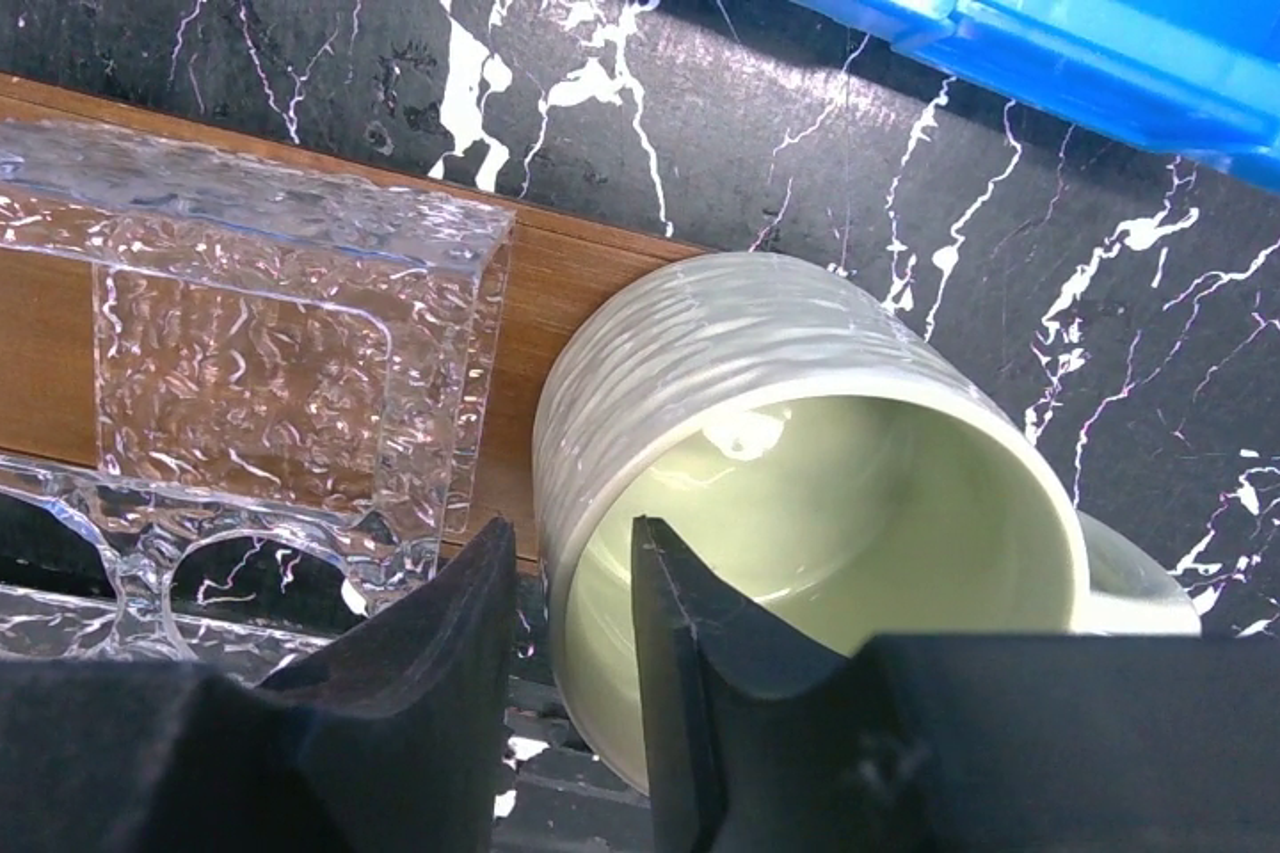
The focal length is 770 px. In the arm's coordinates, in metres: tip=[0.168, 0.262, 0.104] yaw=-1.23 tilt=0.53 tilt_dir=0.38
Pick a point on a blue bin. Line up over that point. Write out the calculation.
Blue bin: pixel (1197, 79)
Where the gripper would land: (543, 525)
Gap right in the picture: about 0.130 m
Gap up in the picture: about 0.083 m
Picture right, in the arm's axes = (cos(yaw), sin(yaw)) = (cos(-1.23), sin(-1.23)) = (0.334, -0.942)
Picture up, in the arm's axes = (-sin(yaw), cos(yaw)) = (0.942, 0.334)
Move = gap right * picture right + gap up * picture up = 0.130 * (0.334, -0.942) + 0.083 * (0.942, 0.334) = (0.122, -0.095) m
Goal = tip + move = (0.168, 0.262) + (0.122, -0.095) = (0.290, 0.167) m
Length of the move = sqrt(0.122^2 + (-0.095)^2) = 0.155 m
Lined up already (within 0.02 m)? 0.155 >= 0.02, so no
